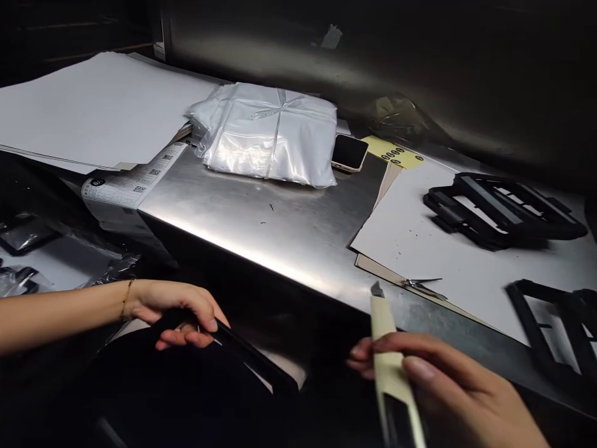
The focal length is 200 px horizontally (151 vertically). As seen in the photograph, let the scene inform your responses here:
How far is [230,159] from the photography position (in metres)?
0.30

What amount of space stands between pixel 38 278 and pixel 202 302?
615mm

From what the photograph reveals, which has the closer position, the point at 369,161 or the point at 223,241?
the point at 223,241

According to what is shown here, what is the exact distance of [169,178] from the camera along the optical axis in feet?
0.83

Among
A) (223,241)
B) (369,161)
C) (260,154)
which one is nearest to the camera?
(223,241)

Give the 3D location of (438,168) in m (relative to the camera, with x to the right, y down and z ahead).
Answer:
(0.265, -0.153, 0.551)

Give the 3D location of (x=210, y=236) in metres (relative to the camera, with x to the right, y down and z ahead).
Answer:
(-0.105, 0.022, 0.228)

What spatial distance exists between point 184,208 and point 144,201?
5.7 cm

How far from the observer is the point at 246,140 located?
318 millimetres

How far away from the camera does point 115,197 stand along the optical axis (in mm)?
194

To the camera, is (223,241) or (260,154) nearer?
(223,241)

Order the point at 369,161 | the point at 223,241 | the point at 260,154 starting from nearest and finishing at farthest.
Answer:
the point at 223,241 → the point at 260,154 → the point at 369,161

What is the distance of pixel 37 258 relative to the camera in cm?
32.8

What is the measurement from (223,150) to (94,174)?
20.4cm

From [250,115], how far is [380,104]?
1.131 feet

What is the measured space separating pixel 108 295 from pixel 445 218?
0.48 m

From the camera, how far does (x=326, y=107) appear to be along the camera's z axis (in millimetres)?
417

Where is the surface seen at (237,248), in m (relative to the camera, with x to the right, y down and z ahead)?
(-0.071, 0.041, 0.235)

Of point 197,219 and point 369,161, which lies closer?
point 197,219

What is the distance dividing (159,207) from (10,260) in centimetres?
59.3

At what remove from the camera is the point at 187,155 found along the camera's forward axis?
0.30m

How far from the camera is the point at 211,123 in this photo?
0.31m

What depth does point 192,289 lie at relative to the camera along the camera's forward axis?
0.542 feet
